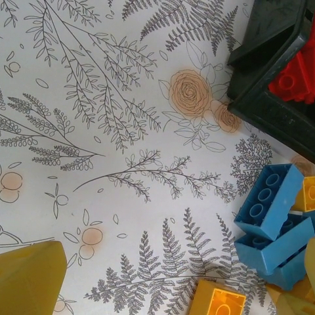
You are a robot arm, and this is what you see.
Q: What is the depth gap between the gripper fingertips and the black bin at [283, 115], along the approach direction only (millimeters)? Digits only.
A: 125
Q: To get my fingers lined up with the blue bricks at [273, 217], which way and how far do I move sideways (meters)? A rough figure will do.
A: 0.07 to the right
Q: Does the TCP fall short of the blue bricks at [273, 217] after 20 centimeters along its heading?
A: no
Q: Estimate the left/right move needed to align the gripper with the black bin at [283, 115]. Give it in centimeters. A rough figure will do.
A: 8 to the right
